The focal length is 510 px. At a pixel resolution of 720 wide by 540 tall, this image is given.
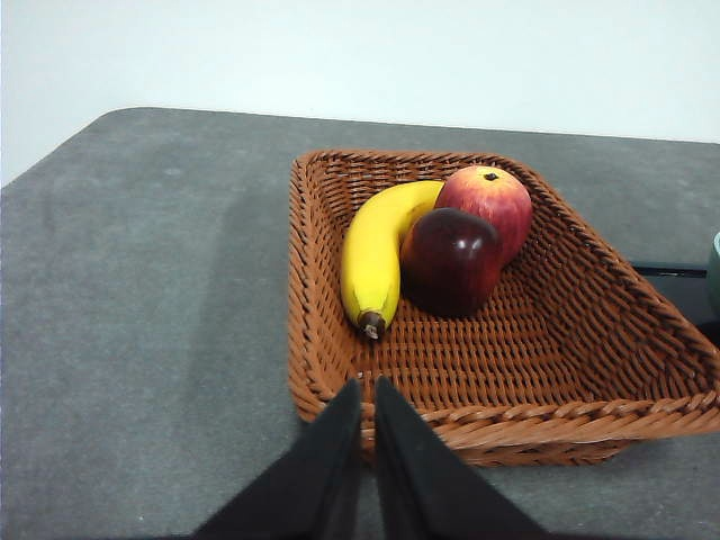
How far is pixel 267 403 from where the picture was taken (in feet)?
0.88

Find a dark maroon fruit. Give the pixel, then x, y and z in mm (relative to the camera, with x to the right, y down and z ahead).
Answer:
[450, 262], at (48, -4, 297)

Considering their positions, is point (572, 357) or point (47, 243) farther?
point (47, 243)

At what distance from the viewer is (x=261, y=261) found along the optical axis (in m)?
0.39

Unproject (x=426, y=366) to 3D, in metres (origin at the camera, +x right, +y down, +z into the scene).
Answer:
(0.033, 0.054, 0.288)

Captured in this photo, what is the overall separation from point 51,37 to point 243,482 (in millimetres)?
635

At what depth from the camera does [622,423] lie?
0.20 meters

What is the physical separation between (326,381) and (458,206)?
172mm

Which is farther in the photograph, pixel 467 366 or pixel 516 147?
pixel 516 147

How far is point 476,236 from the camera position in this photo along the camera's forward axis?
29.9 cm

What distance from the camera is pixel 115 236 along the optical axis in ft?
1.31

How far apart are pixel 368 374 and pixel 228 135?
43.7cm

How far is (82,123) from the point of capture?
0.68 metres

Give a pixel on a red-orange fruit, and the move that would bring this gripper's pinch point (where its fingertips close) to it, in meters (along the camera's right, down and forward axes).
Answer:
(493, 204), offset (0.081, -0.073, 0.213)

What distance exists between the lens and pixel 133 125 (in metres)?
0.62

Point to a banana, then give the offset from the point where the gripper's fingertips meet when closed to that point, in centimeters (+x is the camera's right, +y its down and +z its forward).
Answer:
[378, 254], offset (0.5, -3.9, 18.6)

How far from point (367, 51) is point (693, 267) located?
0.46m

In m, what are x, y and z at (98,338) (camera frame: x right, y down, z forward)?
(-0.158, 0.040, 0.302)

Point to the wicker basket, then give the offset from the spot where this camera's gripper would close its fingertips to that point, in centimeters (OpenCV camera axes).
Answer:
[338, 371], offset (-1.6, 2.1, 12.9)

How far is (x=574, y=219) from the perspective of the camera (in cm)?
34.2

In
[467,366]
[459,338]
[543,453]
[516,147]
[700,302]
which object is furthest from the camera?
[516,147]
